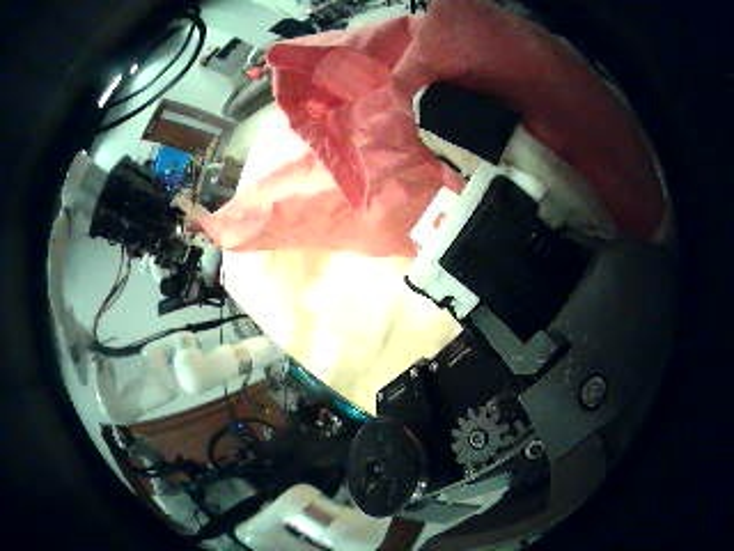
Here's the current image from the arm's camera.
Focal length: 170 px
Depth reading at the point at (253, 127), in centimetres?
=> 213.3 cm.
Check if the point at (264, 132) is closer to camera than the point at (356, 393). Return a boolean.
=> False
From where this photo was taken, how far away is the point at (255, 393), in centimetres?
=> 119.2 cm.
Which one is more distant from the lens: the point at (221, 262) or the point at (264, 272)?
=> The point at (221, 262).
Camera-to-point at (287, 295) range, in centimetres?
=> 41.3 cm.
